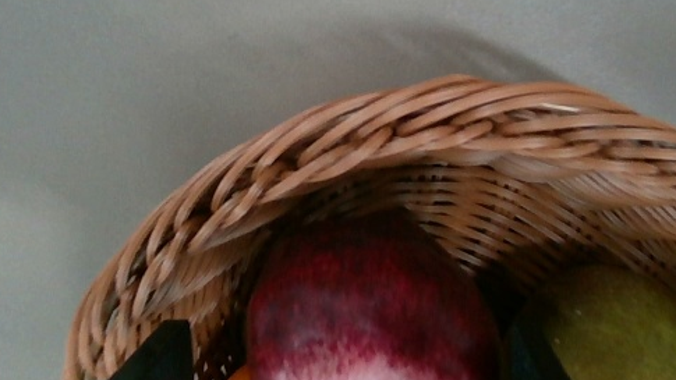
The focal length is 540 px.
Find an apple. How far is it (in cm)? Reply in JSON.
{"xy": [375, 348], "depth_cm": 13.0}
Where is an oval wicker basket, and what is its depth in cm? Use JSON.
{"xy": [534, 178], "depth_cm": 18.7}
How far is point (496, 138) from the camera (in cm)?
13.8
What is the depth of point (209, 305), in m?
0.187
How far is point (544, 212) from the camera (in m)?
0.198
